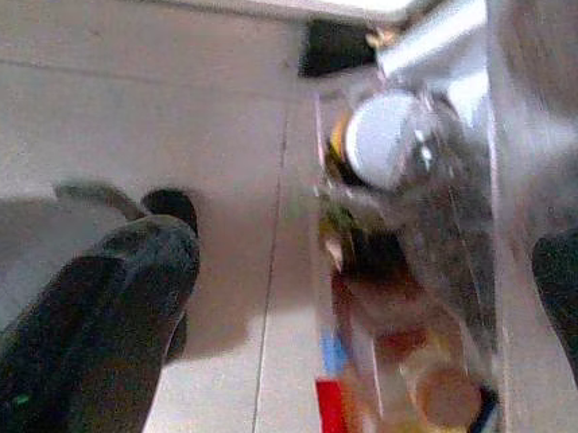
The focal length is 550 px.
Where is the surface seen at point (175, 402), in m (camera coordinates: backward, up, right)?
(-0.653, -0.216, -0.131)

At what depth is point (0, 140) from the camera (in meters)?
0.590

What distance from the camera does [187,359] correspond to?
650mm

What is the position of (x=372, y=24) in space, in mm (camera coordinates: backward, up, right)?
(-542, 195, 85)

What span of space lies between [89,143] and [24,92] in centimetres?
8.2

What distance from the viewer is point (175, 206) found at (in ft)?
2.000

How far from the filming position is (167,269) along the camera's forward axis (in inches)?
3.59

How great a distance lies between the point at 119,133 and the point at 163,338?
0.551m

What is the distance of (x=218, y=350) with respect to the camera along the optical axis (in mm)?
652

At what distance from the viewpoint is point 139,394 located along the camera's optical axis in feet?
0.263

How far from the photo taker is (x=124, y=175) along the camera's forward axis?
61.6cm

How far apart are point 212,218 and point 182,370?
182 mm

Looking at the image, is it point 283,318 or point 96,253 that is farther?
point 283,318

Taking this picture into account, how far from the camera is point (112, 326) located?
7.1 cm

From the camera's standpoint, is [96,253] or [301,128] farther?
[301,128]

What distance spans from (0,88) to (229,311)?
34.3 centimetres

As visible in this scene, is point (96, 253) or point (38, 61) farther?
point (38, 61)

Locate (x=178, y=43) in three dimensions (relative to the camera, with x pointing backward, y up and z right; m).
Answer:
(-0.591, 0.188, -0.119)

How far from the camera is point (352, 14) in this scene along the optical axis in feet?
1.741

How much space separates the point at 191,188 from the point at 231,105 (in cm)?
10.4

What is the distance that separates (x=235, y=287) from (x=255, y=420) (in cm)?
16.8
